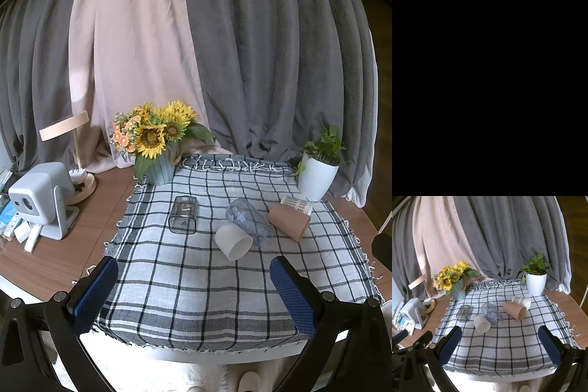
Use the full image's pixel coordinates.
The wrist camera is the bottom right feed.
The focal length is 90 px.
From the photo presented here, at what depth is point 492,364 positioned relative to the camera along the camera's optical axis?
27.1cm

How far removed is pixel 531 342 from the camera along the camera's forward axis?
1.028 ft

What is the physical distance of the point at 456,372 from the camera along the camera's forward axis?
288 mm

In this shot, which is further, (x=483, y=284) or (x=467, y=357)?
(x=483, y=284)

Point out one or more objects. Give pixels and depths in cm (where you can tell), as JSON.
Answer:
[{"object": "white cup", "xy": [481, 322], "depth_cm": 38.5}, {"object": "patterned paper cup", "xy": [521, 301], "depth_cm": 45.8}, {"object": "tan cup", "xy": [515, 311], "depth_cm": 41.4}, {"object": "clear bluish cup", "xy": [492, 313]}, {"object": "dark clear square cup", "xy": [464, 313]}]

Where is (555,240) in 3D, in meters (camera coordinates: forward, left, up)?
(0.396, -0.391, 0.342)

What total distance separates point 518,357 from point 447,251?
79.1cm

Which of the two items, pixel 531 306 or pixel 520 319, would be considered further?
pixel 531 306

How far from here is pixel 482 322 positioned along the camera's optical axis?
385 millimetres

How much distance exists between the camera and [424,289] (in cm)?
85.9

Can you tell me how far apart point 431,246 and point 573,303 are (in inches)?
42.87

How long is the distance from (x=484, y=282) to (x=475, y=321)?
41.0cm

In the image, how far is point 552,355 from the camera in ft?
0.192

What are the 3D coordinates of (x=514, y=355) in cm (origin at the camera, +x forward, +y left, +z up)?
(28.7, -8.9, -23.0)

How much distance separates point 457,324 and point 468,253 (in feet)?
1.689

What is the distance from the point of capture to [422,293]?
2.787 ft

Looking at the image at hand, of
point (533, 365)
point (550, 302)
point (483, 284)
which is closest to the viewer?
point (533, 365)

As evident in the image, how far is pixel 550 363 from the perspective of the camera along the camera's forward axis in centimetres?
21.1
